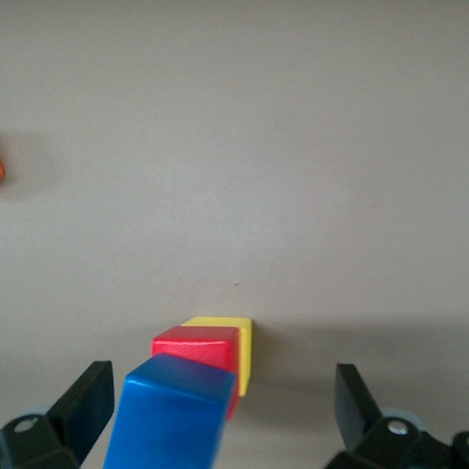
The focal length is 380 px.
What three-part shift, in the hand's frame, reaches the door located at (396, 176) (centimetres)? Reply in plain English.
I can't answer that: there isn't a door in the photo.
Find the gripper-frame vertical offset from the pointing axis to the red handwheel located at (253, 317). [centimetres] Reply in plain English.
I don't see the red handwheel anywhere in the frame.
